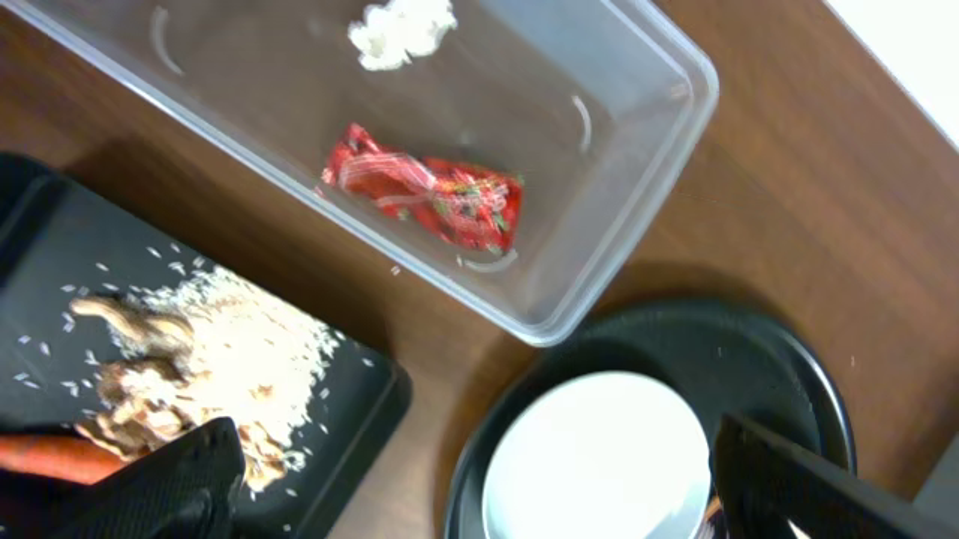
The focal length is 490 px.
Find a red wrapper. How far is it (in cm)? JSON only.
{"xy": [460, 196], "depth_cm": 33.5}
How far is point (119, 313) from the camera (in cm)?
29.5
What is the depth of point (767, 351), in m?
0.410
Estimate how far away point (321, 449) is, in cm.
34.0
